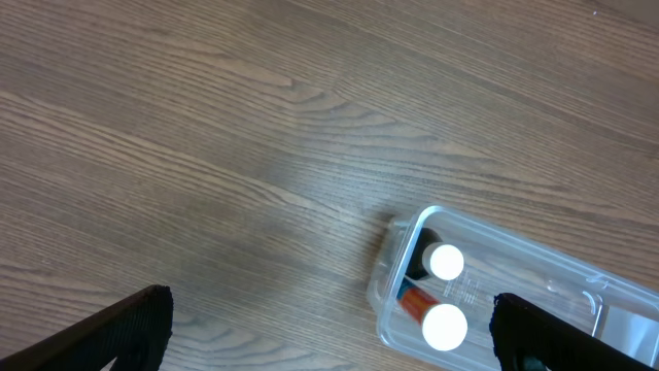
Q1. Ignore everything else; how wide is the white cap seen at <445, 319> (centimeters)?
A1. 3.3 centimeters

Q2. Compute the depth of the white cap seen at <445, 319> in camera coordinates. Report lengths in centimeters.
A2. 25.0 centimeters

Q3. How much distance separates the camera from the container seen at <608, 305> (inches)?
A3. 16.5 inches

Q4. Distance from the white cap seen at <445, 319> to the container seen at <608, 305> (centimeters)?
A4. 31.8 centimeters

